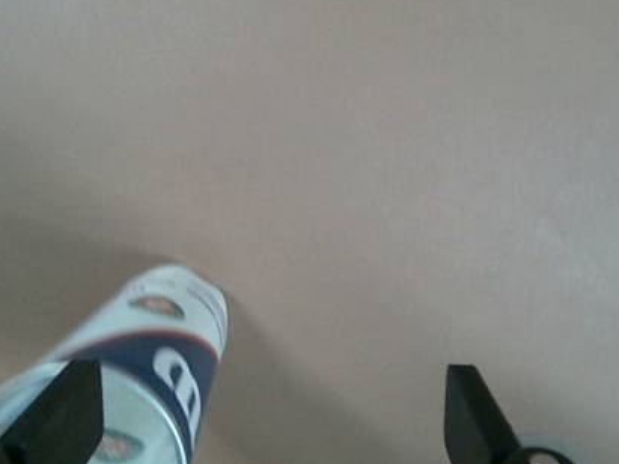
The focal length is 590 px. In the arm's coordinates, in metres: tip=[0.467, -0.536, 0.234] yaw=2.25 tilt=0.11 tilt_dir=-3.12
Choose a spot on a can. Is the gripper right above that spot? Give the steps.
Can: pixel (158, 336)
Where the gripper would land: (274, 267)
Gap right in the picture: about -0.049 m
Gap up in the picture: about -0.005 m
Picture right, in the arm's axes = (cos(yaw), sin(yaw)) = (cos(2.25), sin(2.25)) = (-0.628, 0.778)
Picture up, in the arm's axes = (-sin(yaw), cos(yaw)) = (-0.778, -0.628)
Move = gap right * picture right + gap up * picture up = -0.049 * (-0.628, 0.778) + (-0.005) * (-0.778, -0.628) = (0.035, -0.035) m
New position = tip + move = (0.467, -0.536) + (0.035, -0.035) = (0.502, -0.571) m
Distance to move = sqrt(0.035^2 + (-0.035)^2) = 0.049 m
Lined up (within 0.02 m)? 0.049 >= 0.02, so no
